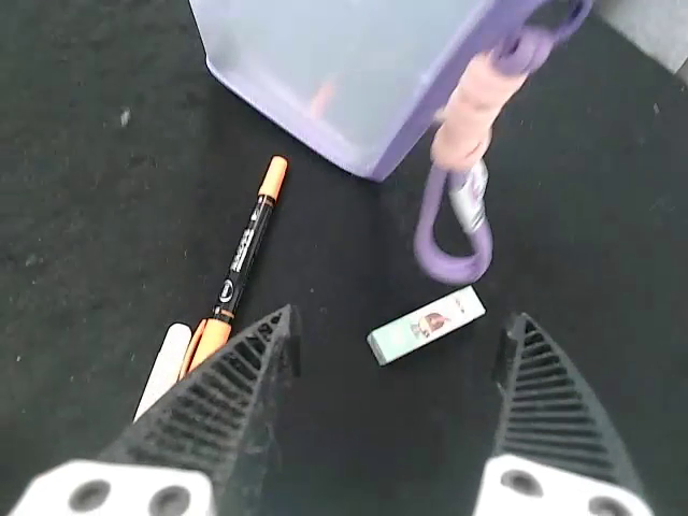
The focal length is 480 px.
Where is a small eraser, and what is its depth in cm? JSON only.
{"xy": [421, 327], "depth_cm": 25.0}
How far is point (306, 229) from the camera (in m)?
0.263
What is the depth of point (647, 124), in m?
0.325
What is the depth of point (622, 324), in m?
0.270
